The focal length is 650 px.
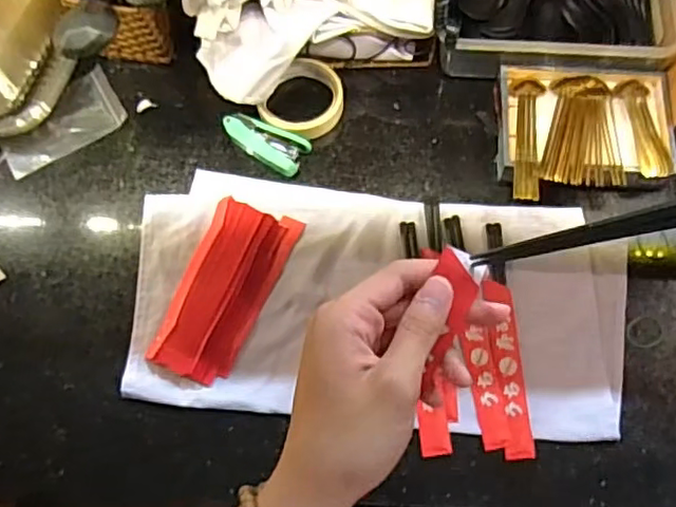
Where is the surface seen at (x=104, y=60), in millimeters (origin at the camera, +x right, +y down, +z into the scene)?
(-246, -204, 710)

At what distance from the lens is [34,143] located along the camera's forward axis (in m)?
0.692

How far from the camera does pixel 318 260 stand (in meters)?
0.634

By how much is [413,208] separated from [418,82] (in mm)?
155

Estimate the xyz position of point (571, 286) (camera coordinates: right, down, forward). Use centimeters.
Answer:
(22.6, 3.2, 60.8)

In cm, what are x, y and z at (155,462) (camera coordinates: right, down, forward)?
(-16.5, 19.1, 61.7)

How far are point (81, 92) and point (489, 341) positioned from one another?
19.46 inches

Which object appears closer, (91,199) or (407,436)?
(407,436)

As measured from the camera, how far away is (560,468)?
0.559 metres

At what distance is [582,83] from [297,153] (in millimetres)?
299

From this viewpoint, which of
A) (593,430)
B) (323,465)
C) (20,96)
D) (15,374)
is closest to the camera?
(323,465)

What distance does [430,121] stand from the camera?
0.681 m

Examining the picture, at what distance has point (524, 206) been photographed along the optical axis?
0.634 meters

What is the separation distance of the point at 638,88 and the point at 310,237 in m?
0.370

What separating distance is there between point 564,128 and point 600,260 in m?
0.135

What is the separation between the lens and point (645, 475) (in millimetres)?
552

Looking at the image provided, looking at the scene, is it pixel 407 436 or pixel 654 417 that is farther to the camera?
pixel 654 417

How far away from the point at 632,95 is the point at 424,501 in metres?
0.444

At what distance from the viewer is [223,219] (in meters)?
0.636

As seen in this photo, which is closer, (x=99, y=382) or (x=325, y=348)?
(x=325, y=348)

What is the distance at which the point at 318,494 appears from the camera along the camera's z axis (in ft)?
0.995

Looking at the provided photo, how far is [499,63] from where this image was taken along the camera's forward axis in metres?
0.662

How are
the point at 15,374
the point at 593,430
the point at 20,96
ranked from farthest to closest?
the point at 20,96, the point at 15,374, the point at 593,430
